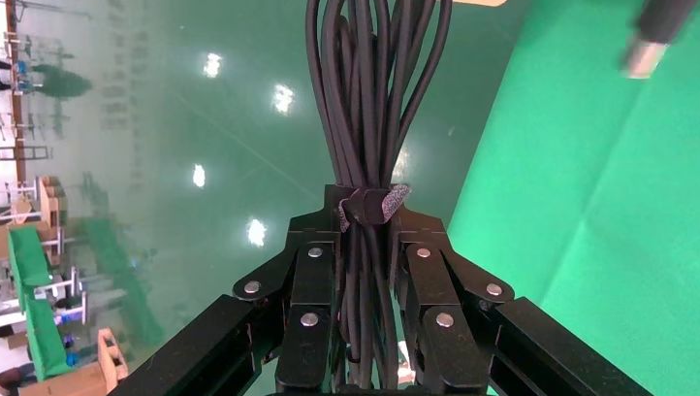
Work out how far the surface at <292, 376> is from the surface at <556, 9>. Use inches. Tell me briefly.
About 15.3 inches apart.
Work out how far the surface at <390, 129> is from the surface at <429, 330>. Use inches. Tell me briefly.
About 3.1 inches apart.
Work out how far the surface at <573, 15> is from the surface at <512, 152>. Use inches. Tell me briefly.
About 5.0 inches apart.
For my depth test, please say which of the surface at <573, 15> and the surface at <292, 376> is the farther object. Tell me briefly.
That would be the surface at <573, 15>.
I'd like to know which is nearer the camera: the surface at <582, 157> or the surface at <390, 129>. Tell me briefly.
It's the surface at <390, 129>.
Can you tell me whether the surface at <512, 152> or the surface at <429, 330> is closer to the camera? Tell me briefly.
It looks like the surface at <429, 330> is nearer.
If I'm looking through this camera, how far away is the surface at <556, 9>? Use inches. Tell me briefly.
Estimated at 14.1 inches.
